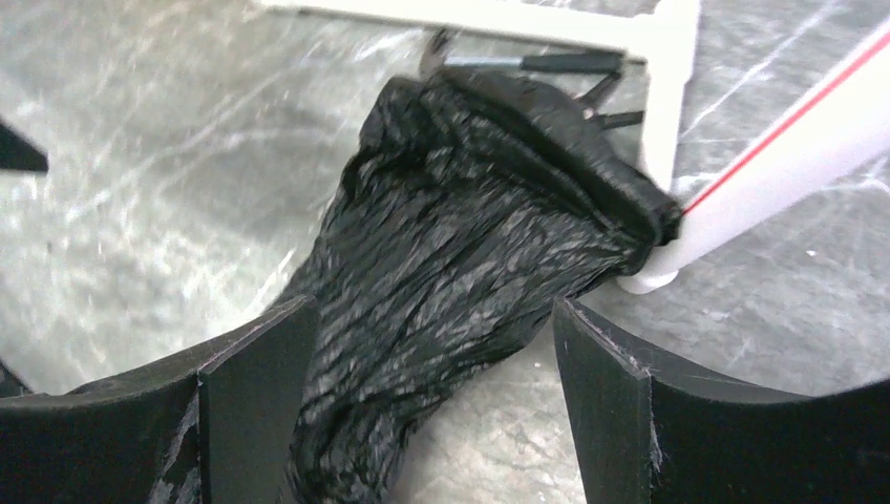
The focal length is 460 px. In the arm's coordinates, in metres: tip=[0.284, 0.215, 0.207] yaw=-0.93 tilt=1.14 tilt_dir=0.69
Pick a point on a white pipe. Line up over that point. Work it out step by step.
White pipe: pixel (766, 168)
Spot straight below the gripper: (467, 336)
Gap right in the picture: about 0.109 m
Gap up in the picture: about 0.042 m
Picture right, in the arm's axes = (cos(yaw), sin(yaw)) = (cos(-0.93), sin(-0.93)) = (0.598, -0.802)
Picture up, in the arm's axes = (-sin(yaw), cos(yaw)) = (0.802, 0.598)
Move = gap right * picture right + gap up * picture up = 0.109 * (0.598, -0.802) + 0.042 * (0.802, 0.598) = (0.099, -0.062) m
Goal = tip + move = (0.284, 0.215) + (0.099, -0.062) = (0.383, 0.153) m
Distance to move = sqrt(0.099^2 + (-0.062)^2) = 0.117 m
Lined up already (within 0.02 m)? 0.117 >= 0.02, so no
